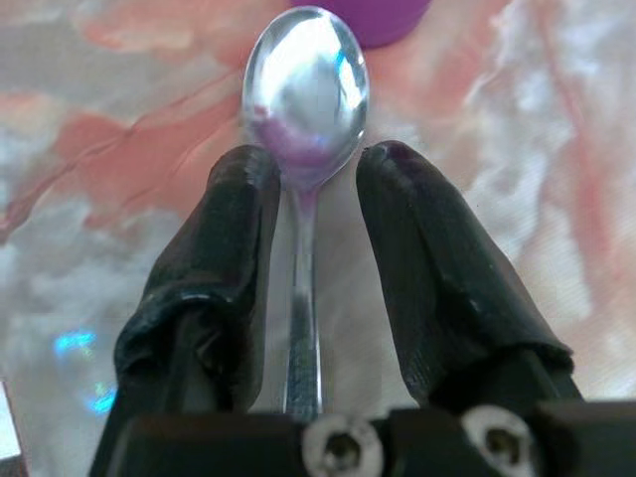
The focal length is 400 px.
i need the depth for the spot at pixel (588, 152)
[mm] approximately 139 millimeters
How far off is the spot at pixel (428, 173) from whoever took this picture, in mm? approximately 80 millimeters
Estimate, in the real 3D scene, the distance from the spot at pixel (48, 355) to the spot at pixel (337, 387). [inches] approximately 3.1 inches
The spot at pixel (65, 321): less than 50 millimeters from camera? no
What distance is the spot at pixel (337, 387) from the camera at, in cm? approximately 9.8 centimeters
